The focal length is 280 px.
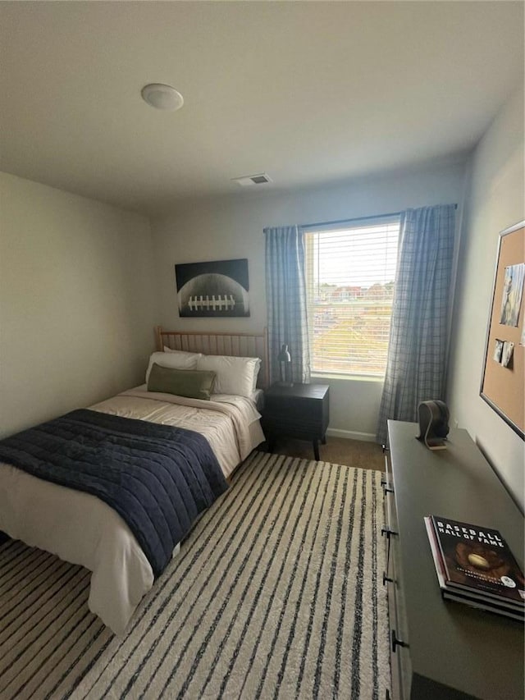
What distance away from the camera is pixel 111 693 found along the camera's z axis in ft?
3.65

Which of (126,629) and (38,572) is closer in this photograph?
(126,629)

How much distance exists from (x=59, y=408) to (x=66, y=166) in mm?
2045

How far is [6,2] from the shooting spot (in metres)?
0.94

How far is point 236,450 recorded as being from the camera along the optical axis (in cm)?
233

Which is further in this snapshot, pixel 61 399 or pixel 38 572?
pixel 61 399

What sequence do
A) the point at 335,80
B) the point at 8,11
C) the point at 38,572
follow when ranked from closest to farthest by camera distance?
the point at 8,11 < the point at 335,80 < the point at 38,572

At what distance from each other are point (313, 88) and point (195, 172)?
1.22m

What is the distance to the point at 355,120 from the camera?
1.64 meters

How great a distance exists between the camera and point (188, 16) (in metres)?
1.00

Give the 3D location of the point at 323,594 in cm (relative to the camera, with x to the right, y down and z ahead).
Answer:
(32, 127, 145)

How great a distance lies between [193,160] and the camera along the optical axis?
207 cm

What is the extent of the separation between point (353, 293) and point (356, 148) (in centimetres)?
119

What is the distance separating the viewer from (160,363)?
3047mm

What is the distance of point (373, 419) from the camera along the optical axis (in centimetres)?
285

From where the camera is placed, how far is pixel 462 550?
33.8 inches

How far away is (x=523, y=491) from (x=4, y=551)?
9.31 ft

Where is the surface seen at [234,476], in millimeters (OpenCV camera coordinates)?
(-248, 1106, 2449)

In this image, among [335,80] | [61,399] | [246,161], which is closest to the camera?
[335,80]

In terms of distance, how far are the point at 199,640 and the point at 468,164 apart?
11.2 ft

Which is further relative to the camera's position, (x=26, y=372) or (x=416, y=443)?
(x=26, y=372)

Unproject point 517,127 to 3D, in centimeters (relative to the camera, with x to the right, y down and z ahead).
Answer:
(123, -107, 135)

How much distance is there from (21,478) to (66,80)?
2042 millimetres
